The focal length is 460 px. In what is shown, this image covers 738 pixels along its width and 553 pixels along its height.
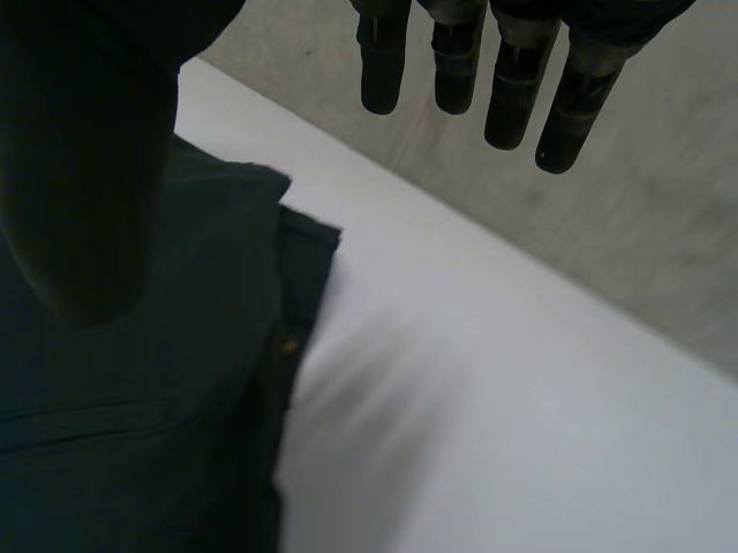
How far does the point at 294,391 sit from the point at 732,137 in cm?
54.4

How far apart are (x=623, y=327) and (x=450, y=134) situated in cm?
34.7

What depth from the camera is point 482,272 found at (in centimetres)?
55.3

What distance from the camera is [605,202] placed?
579 mm

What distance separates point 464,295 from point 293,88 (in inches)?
19.08

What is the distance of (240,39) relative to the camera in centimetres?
77.9

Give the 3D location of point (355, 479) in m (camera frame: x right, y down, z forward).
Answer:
(-0.005, 0.118, 0.258)

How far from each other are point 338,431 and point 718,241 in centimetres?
52.1

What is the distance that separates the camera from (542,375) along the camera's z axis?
0.408 m

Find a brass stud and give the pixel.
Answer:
(286, 343)

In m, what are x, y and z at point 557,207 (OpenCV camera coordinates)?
(0.260, -0.088, 0.611)

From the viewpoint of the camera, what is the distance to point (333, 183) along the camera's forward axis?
24.06 inches

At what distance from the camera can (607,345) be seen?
51.6 centimetres

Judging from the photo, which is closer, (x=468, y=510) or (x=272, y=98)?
(x=468, y=510)

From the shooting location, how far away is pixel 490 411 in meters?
0.342

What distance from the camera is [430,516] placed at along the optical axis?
0.837 ft

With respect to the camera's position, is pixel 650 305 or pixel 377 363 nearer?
pixel 377 363

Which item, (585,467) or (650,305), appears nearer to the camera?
(585,467)
